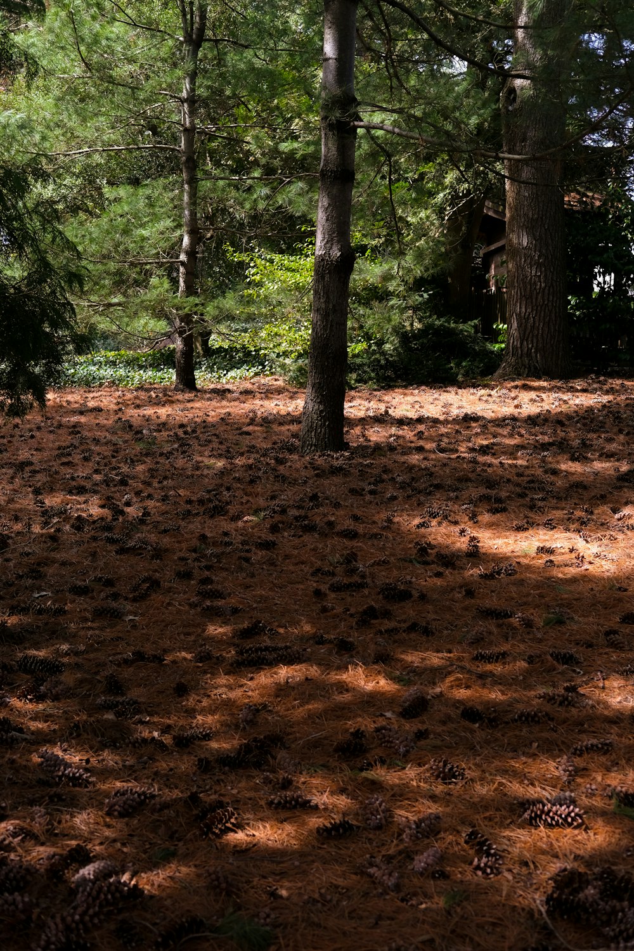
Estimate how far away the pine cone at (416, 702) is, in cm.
315.2
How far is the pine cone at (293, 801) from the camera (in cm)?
255.7
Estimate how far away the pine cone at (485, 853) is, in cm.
223.8
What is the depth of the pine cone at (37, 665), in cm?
354.7
